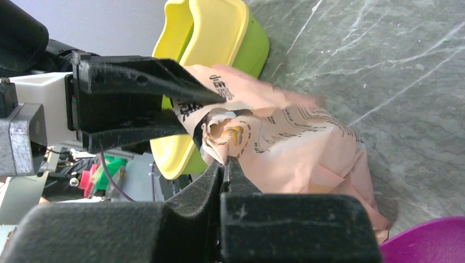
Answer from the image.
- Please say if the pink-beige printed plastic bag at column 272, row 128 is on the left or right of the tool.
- Looks like right.
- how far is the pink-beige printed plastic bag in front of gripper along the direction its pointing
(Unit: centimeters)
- The pink-beige printed plastic bag is 3.6 centimetres ahead.
